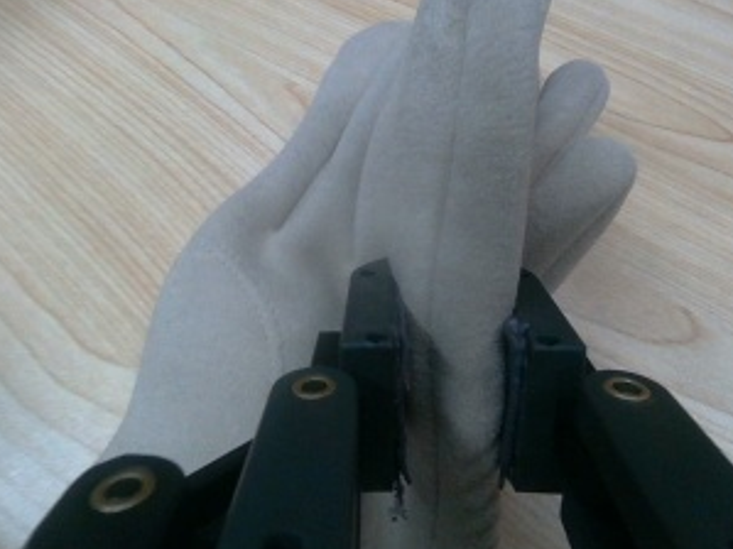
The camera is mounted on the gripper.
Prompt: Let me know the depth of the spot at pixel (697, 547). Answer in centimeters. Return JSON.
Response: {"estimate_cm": 4}

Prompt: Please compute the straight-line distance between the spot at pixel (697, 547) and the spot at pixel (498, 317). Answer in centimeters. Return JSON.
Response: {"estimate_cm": 4}

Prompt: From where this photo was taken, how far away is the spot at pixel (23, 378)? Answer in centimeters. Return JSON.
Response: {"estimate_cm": 13}

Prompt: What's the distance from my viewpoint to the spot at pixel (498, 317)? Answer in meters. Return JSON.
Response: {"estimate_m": 0.08}

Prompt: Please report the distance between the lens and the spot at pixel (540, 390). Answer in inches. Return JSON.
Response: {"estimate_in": 3}

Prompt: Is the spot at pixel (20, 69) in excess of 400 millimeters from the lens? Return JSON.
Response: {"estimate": false}

